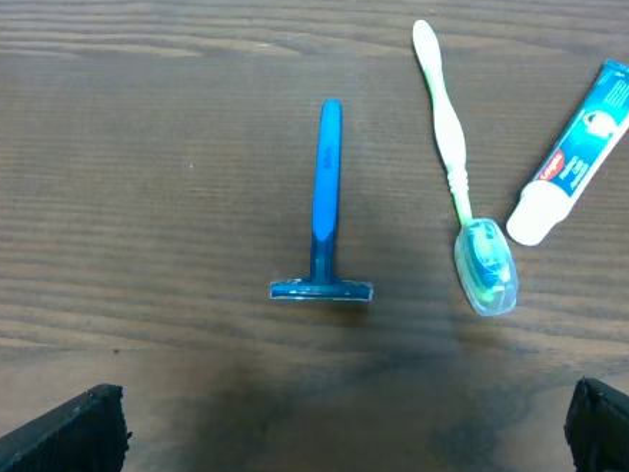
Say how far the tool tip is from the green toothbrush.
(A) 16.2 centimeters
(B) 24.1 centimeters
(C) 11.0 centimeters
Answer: (C)
